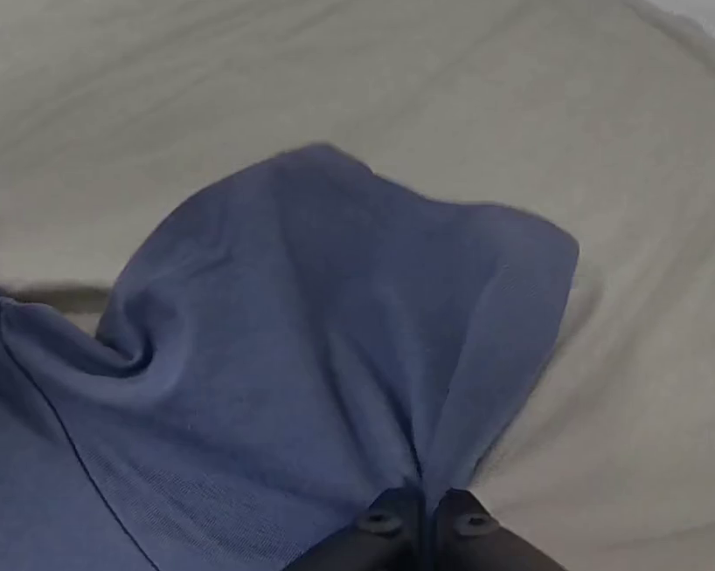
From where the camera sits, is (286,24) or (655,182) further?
(286,24)

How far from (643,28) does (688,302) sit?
0.314 metres

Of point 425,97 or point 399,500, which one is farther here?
point 425,97

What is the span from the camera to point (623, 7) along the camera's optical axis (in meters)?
0.370

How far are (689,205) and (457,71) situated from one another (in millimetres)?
135

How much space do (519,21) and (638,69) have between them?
0.089 m

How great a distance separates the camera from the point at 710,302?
0.509 feet

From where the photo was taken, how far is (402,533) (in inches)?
3.54

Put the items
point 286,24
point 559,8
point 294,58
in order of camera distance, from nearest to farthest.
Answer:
point 294,58 → point 286,24 → point 559,8

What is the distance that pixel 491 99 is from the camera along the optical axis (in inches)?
8.84

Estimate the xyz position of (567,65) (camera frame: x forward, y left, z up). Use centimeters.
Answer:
(26.2, -12.3, 13.3)

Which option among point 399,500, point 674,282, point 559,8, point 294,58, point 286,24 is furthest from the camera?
point 559,8

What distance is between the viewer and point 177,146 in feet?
0.607

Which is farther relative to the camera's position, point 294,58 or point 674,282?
point 294,58

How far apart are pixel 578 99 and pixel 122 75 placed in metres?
0.235

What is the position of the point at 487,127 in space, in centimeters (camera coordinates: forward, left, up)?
(20.9, -5.7, 7.1)

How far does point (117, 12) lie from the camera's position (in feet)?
0.866

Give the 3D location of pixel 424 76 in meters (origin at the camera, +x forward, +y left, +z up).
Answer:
(0.233, -0.031, 0.105)

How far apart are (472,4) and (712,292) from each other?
0.259 meters

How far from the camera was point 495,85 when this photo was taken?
0.234m

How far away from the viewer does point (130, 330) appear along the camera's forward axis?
0.153m

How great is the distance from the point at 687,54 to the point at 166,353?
1.406 ft

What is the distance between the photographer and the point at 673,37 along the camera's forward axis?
0.346 m
